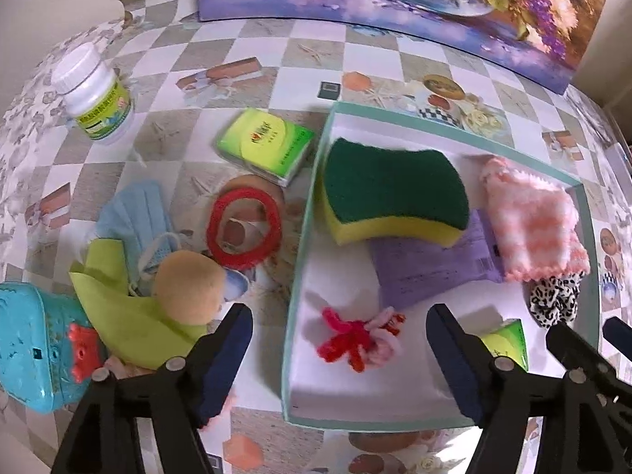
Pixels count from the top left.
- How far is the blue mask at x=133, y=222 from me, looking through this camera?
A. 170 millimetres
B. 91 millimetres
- A
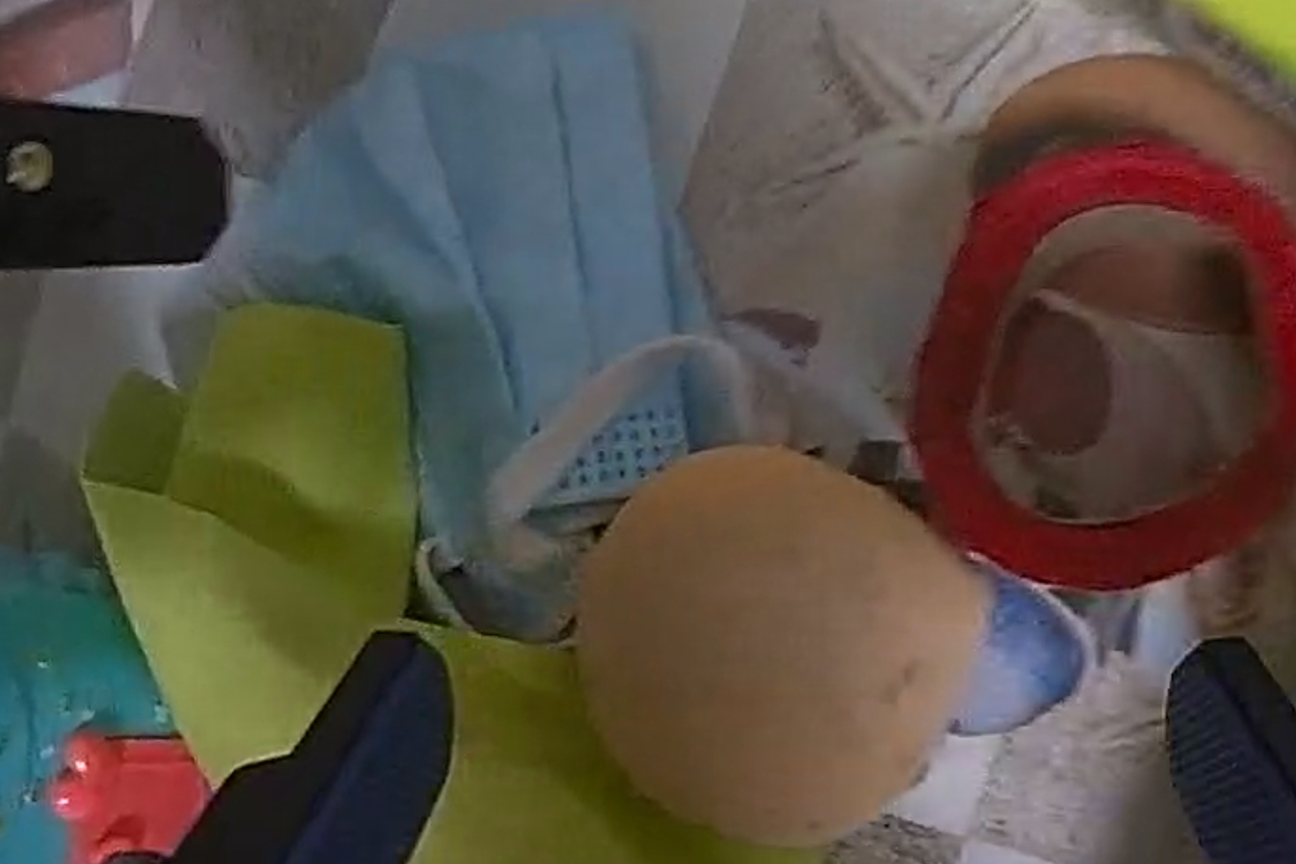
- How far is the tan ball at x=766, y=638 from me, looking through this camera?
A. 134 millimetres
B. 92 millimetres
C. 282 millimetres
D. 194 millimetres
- A
